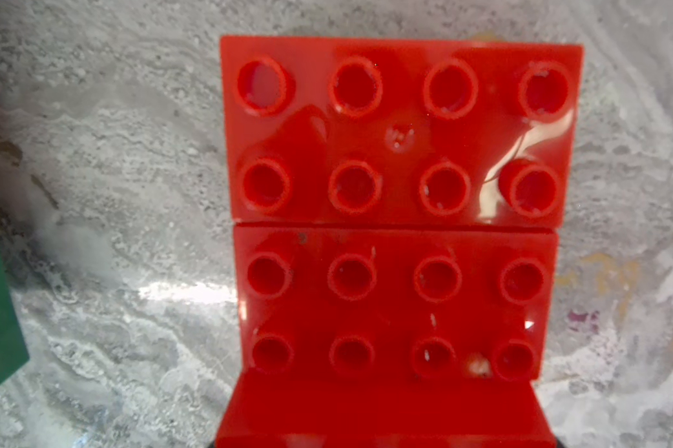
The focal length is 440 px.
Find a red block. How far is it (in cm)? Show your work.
Pixel: (376, 132)
Edge pixels: (226, 128), (572, 137)
Size in the image = sqrt((572 - 226)^2 + (137 - 128)^2) = 346 px
Real size: about 6.1 cm
Depth = focal length * real size / size in the image = 440 * 6.1 / 346 = 7.8 cm
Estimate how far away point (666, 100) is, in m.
0.114
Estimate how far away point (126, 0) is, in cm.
10.9
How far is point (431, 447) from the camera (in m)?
0.080
